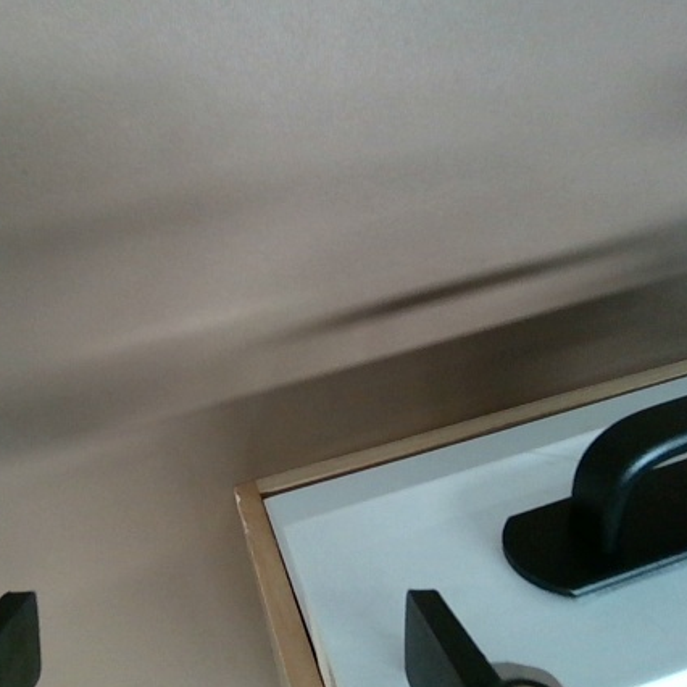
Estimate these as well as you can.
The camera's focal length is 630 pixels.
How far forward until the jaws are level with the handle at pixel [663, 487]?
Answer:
Roughly 104 millimetres.
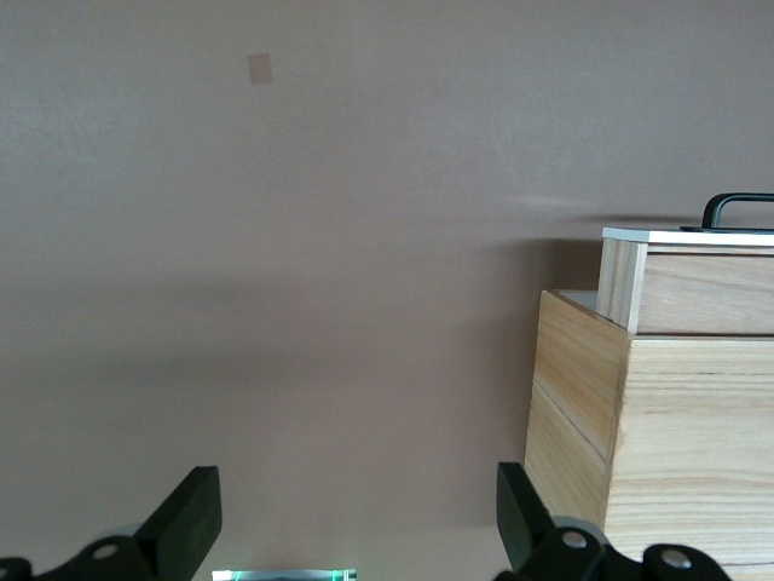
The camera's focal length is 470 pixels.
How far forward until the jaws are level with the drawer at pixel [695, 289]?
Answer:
Roughly 292 millimetres.
